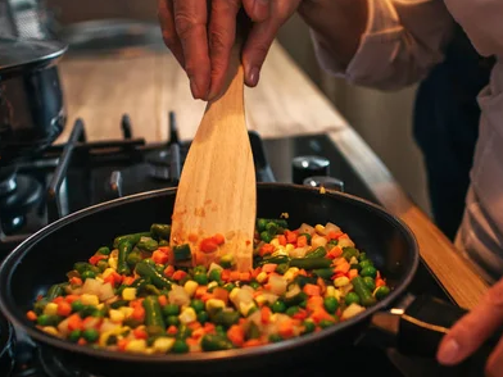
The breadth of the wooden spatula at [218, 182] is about 5.0 centimetres.
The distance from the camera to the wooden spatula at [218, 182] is 68.5 centimetres.
